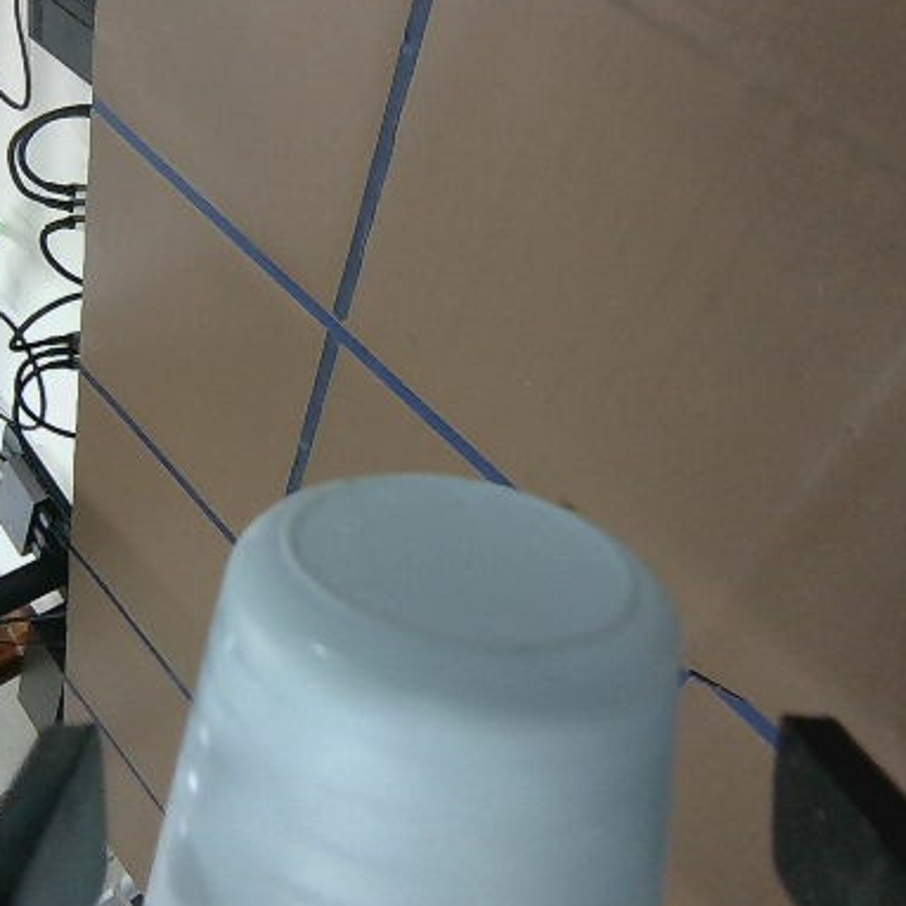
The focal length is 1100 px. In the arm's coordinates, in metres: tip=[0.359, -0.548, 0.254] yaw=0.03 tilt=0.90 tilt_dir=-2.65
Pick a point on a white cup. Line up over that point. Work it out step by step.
White cup: pixel (431, 725)
Spot straight below the gripper: (431, 743)
Gap right in the image ≈ 0.006 m
Gap up in the image ≈ 0.013 m
Image right, in the arm's axes = (cos(yaw), sin(yaw)) = (cos(0.03), sin(0.03)) = (1.000, 0.030)
Image up, in the arm's axes = (-sin(yaw), cos(yaw)) = (-0.030, 1.000)
Move = gap right × image right + gap up × image up = 0.006 × (1.000, 0.030) + 0.013 × (-0.030, 1.000) = (0.006, 0.013) m
New position = tip + move = (0.359, -0.548) + (0.006, 0.013) = (0.365, -0.535) m
Length of the move = √(0.006² + 0.013²) = 0.014 m
Already lined up (within 0.02 m)? 0.014 < 0.02, so yes
